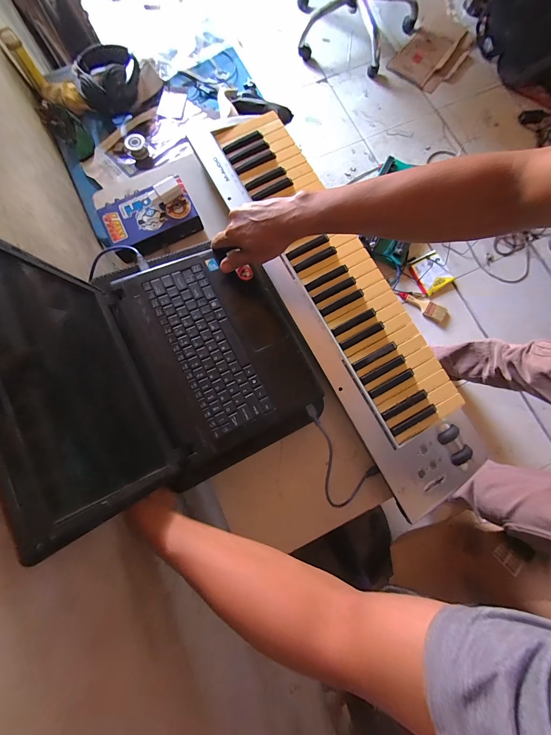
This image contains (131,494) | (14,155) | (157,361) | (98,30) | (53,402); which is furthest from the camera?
(98,30)

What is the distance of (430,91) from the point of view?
1345 mm

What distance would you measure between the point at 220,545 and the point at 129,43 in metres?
2.532

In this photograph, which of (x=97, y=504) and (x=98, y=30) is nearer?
(x=97, y=504)

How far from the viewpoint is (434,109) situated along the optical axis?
131.4 cm

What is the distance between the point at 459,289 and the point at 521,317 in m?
0.306

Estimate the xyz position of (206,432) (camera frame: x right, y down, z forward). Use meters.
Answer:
(-0.095, 0.090, 0.390)

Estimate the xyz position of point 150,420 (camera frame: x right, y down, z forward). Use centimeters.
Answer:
(-16.8, 7.1, 38.1)

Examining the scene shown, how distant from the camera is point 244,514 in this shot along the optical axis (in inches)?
19.22

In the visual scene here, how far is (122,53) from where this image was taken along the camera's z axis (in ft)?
2.512

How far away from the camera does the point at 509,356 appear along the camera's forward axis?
2.202 ft

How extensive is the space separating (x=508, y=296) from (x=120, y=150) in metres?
1.493

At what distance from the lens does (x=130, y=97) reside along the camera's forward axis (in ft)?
2.557

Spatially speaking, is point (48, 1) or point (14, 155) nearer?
point (14, 155)

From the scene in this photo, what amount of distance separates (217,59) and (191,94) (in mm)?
143

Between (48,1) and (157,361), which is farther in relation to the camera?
(48,1)

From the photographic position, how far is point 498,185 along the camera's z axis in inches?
10.94

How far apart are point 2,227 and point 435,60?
1962 mm

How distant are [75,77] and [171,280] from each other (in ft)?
2.676

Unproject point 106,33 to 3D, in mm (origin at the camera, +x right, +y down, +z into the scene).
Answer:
(-949, -1863, 1539)

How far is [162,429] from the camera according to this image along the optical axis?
37.8 cm

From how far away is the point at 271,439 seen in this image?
424 millimetres

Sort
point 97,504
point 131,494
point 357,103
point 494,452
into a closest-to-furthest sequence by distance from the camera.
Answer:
1. point 97,504
2. point 131,494
3. point 494,452
4. point 357,103
